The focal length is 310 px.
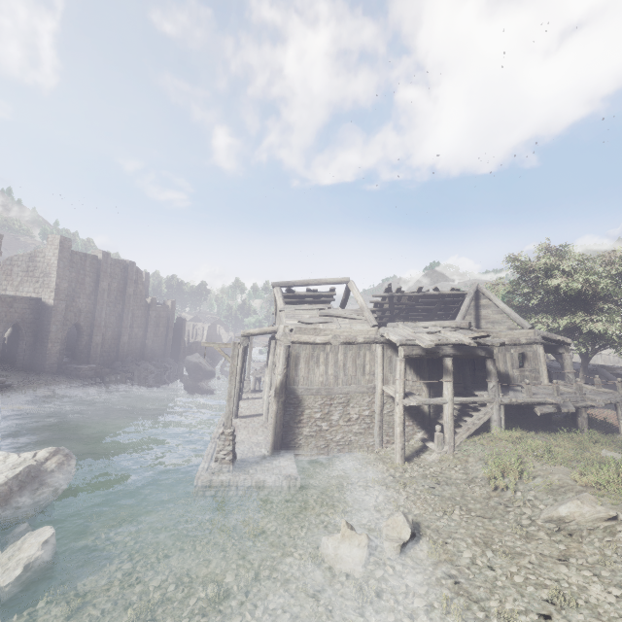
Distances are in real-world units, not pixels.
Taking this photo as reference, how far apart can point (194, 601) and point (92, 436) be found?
14.2 metres

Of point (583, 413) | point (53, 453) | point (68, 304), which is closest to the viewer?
point (53, 453)

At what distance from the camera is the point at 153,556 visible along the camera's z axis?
331 inches

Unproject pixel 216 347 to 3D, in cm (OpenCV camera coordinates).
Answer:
(-394, 152, 1293)

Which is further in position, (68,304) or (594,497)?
(68,304)

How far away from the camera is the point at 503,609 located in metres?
6.07

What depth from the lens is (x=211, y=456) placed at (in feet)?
44.3

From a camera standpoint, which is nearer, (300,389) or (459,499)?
(459,499)

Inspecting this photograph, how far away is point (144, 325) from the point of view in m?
42.3

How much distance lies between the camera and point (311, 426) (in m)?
15.1

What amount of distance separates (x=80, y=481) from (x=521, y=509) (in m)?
15.9

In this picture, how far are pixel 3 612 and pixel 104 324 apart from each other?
110 feet

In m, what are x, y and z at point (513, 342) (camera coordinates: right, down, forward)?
(11.18, 1.74, 17.16)

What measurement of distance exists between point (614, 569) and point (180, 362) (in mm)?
52782

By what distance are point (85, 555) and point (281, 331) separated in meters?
10.4

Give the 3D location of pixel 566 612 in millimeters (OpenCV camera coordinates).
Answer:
(4755, 5625, 5797)

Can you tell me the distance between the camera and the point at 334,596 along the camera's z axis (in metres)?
6.86

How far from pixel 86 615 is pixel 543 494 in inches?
482

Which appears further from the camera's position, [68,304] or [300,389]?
[68,304]

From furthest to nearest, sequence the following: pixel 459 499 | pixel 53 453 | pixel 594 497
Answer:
pixel 53 453, pixel 459 499, pixel 594 497

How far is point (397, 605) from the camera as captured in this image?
6.48m

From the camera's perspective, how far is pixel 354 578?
733 cm

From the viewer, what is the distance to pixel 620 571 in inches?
256
